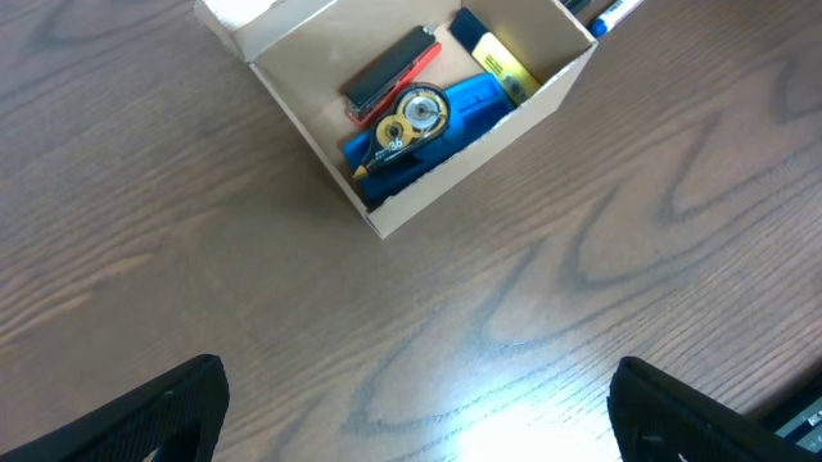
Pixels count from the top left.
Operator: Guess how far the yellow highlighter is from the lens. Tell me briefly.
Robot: About 35.7 cm from the camera.
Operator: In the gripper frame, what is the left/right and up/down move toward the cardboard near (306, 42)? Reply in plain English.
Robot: Needs 7.8 cm left and 6.3 cm up to point at the cardboard.
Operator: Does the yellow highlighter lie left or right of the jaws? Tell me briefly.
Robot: Right, judging by the image.
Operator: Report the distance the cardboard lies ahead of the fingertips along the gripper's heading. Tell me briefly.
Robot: The cardboard is 26.2 cm ahead.
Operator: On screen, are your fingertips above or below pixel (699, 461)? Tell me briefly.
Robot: In the photo, the fingertips are above pixel (699, 461).
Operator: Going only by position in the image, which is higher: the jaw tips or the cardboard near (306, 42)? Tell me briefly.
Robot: In the image, the cardboard near (306, 42) appears higher than the jaw tips.
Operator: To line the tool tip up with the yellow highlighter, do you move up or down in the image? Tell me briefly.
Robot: Up, in its own frame.
